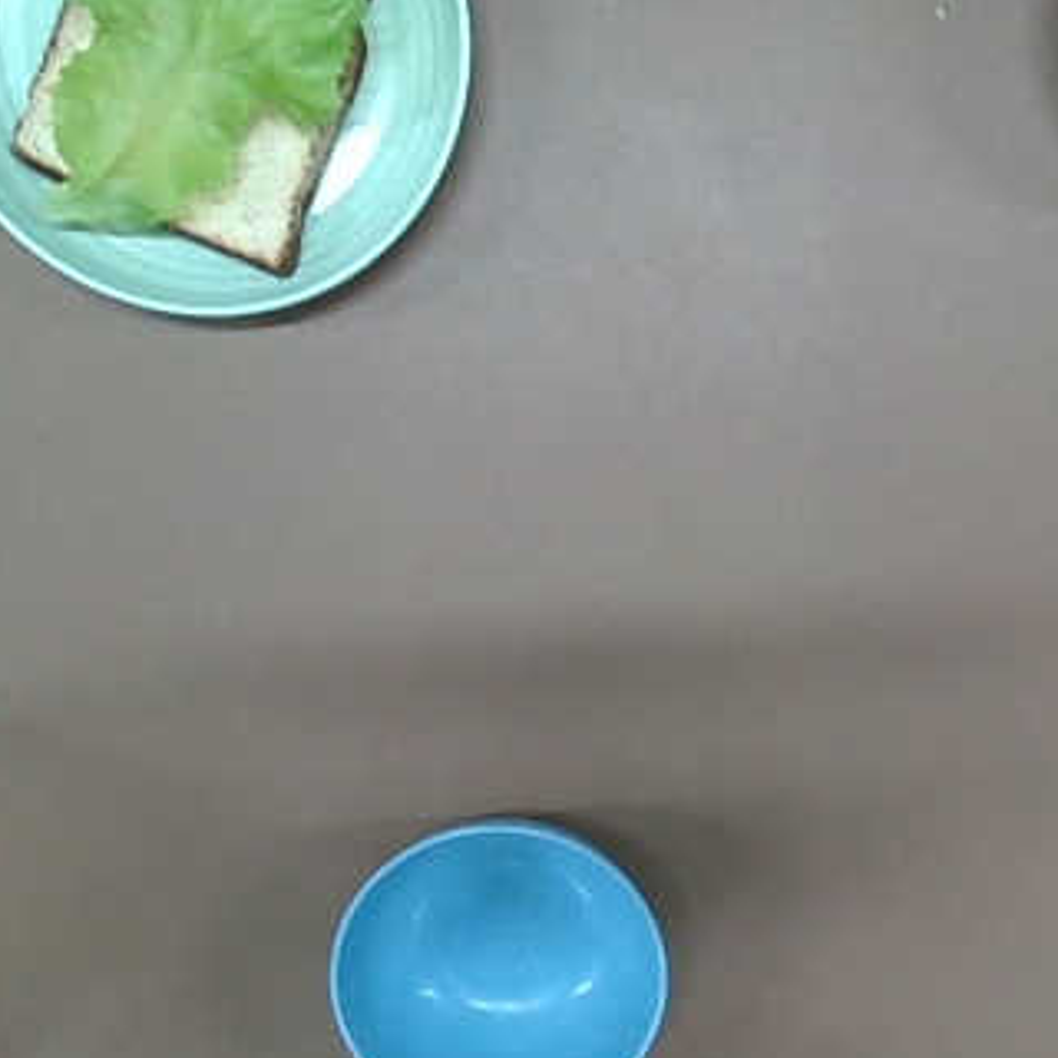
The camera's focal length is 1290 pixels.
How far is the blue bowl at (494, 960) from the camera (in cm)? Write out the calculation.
Actual span: about 13.5 cm
Opposite edges: (332, 975), (666, 975)
Span in pixels = 666 - 332 = 334 px
Distance = focal length * actual span / span in pixels = 1290 * 13.5 / 334 = 52.1 cm
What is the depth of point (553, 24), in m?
0.49
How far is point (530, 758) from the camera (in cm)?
55.0
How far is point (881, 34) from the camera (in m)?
0.49
